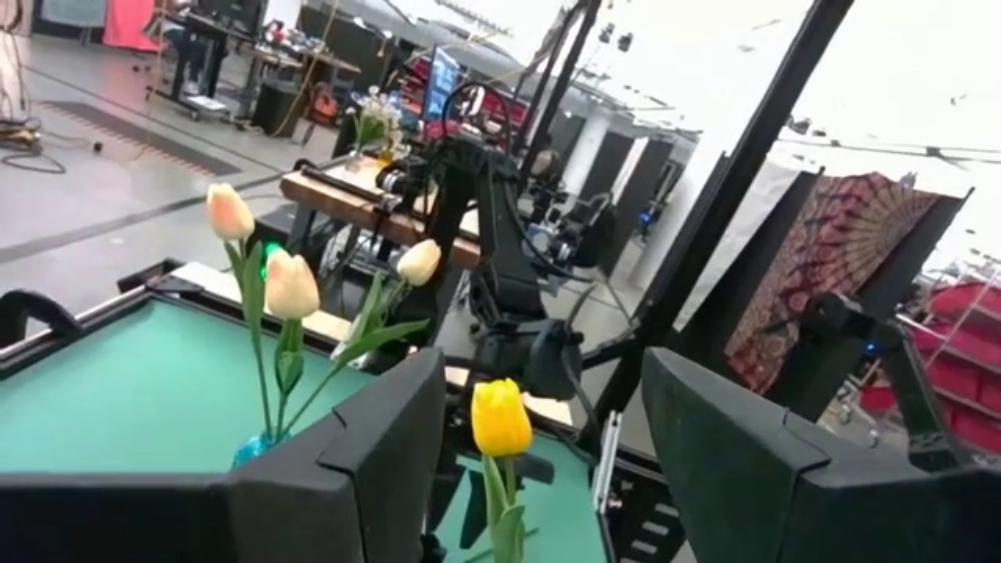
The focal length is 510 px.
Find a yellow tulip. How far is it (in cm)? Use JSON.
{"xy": [502, 427], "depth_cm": 30.2}
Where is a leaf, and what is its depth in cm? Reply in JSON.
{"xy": [383, 335], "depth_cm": 49.8}
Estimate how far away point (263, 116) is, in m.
5.504
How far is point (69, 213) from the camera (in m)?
2.584
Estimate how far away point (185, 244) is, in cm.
277.1
